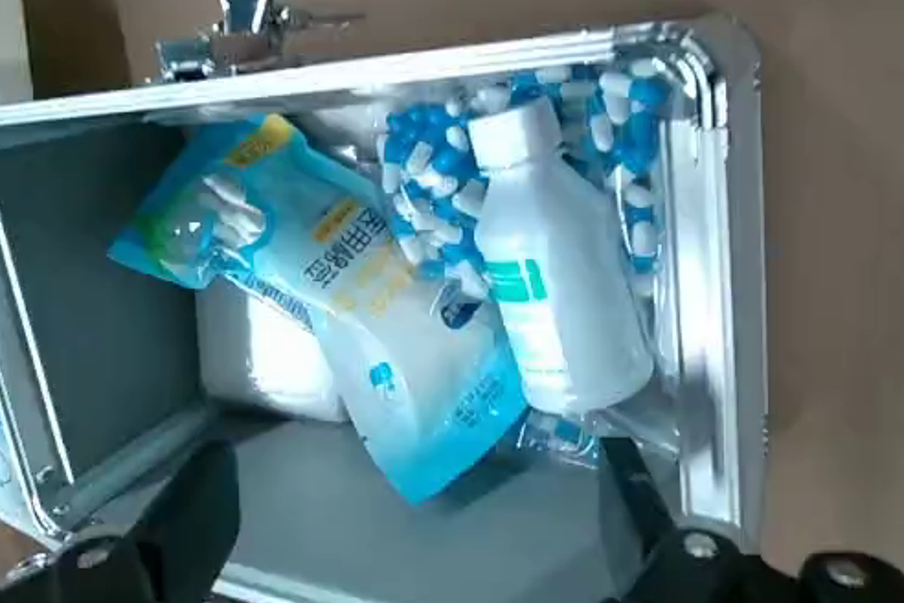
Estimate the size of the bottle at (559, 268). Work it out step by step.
Actual size ≈ 10.2 cm
Edges: (509, 111), (604, 407)
Size in pixels = √((604 − 509)² + (407 − 111)²) = 311 px
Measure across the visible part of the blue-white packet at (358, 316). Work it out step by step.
Actual size ≈ 16.6 cm
Edges: (173, 164), (502, 434)
Size in pixels = √((502 − 173)² + (434 − 164)²) = 426 px
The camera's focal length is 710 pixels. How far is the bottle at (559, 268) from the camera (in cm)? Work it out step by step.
Distance from the camera = focal length × actual size ÷ size in pixels = 710 × 10.2 ÷ 311 = 23.3 cm
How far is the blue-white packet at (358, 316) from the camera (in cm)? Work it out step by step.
Distance from the camera = focal length × actual size ÷ size in pixels = 710 × 16.6 ÷ 426 = 27.7 cm
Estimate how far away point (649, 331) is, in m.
0.240
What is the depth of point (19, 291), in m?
0.249
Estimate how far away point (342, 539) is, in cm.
24.3
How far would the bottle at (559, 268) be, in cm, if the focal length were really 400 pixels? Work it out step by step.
Distance from the camera = focal length × actual size ÷ size in pixels = 400 × 10.2 ÷ 311 = 13.1 cm
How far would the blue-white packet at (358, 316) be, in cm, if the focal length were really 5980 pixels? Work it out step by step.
Distance from the camera = focal length × actual size ÷ size in pixels = 5980 × 16.6 ÷ 426 = 233.0 cm
